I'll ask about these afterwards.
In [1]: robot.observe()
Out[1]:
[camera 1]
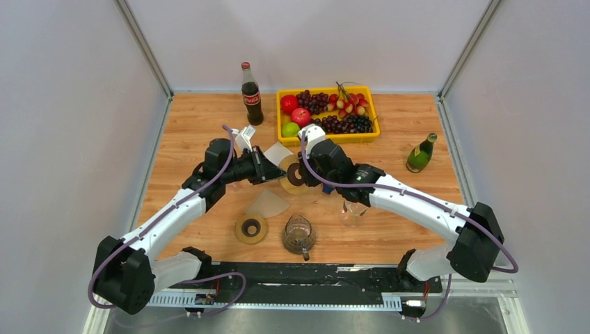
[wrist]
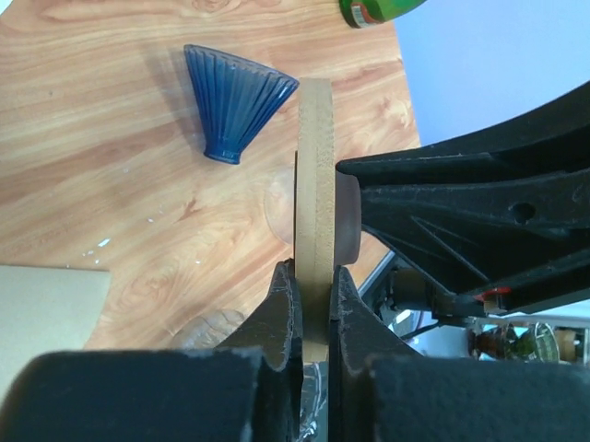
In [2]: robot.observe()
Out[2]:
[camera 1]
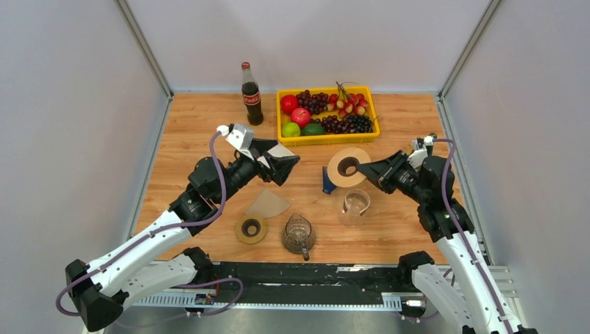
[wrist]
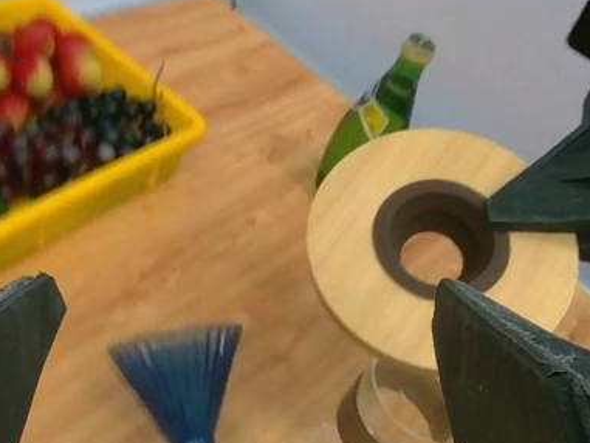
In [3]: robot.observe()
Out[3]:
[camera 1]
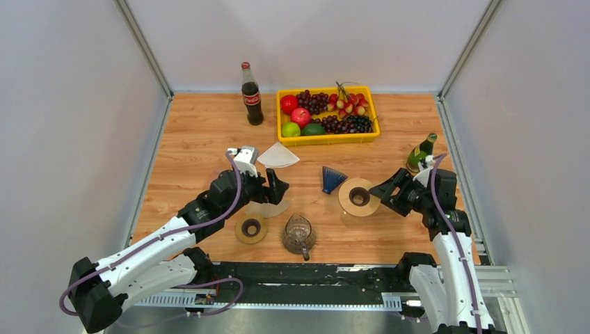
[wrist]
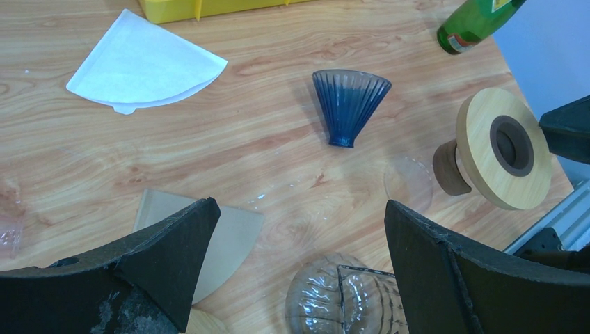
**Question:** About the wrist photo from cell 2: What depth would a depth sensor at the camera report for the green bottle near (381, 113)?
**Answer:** 0.617 m

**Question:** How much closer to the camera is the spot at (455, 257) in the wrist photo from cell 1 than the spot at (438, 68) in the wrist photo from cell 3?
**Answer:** 0.335 m

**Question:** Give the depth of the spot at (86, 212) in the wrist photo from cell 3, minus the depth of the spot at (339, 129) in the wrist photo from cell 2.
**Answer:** -0.395 m

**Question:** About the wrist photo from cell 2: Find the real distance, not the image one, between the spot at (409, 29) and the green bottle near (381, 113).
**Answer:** 0.259 m

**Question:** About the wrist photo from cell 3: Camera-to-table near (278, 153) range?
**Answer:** 0.347 m

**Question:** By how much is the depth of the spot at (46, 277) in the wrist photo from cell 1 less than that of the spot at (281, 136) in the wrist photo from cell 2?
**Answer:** 0.493 m

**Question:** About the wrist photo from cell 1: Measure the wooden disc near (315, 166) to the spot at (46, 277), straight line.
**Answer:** 0.211 m

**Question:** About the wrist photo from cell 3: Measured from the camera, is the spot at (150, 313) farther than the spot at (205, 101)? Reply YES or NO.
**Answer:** NO

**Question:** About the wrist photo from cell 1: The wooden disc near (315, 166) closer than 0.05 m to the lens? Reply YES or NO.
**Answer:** NO

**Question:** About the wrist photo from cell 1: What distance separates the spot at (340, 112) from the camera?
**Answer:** 0.517 m

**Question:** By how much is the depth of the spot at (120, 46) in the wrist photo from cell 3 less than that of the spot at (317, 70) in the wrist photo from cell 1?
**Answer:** 0.178 m

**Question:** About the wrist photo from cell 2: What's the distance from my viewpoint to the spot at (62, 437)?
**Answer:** 0.437 m

